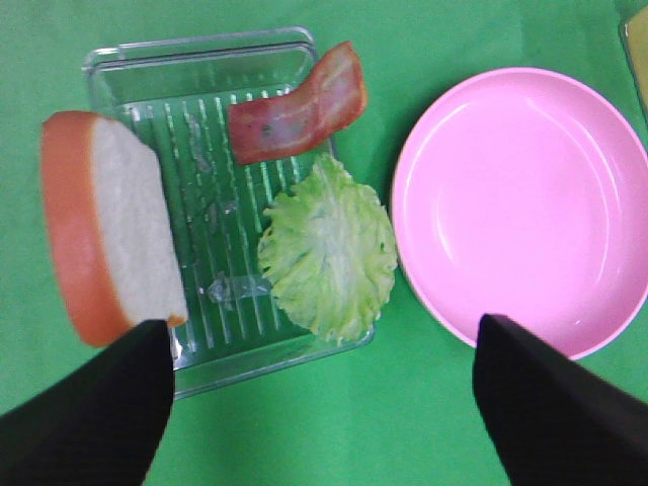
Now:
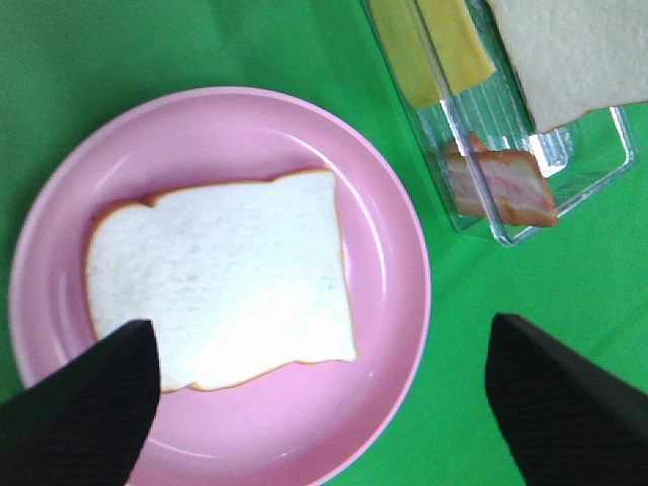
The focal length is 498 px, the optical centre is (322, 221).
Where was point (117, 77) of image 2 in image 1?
[456, 59]
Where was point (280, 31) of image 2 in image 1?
[560, 44]
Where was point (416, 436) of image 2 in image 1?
[627, 376]
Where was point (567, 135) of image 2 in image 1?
out of view
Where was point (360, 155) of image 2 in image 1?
[618, 131]
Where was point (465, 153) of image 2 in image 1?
out of view
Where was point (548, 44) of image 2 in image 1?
out of view
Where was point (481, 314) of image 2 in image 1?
out of view
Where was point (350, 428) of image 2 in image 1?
[585, 338]
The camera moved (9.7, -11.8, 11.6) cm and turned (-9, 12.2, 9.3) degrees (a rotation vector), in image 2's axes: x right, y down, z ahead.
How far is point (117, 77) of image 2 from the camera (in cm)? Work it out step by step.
Match in image 1: (456, 59)
Lens distortion: small
Without the rotation = (456, 59) rotated by (9, -12.2, -9.3) degrees = (317, -39)
Parallax in x = 317 - 117 = 200 px
Pixels from centre = 317 - 322 = -5 px
Depth = (focal length × move right - pixels from centre × move ahead) / parallax = (498 × 9.7 - (-5) × 11.6) / 200 = (4830.6 - (-58)) / 200 = 4888.6 / 200 = 24.4 cm
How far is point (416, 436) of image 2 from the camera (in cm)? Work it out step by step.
Match in image 1: (627, 376)
Lens distortion: small
Without the rotation = (627, 376) rotated by (9, -12.2, -9.3) degrees = (503, 246)
Parallax in y = 246 - 436 = -190 px
Pixels from centre = 246 - 221 = 25 px
Depth = (focal length × move down - pixels from centre × move ahead) / parallax = (498 × (-11.8) - 25 × 11.6) / (-190) = (-5876.4 - 290) / (-190) = -6166.4 / (-190) = 32.5 cm
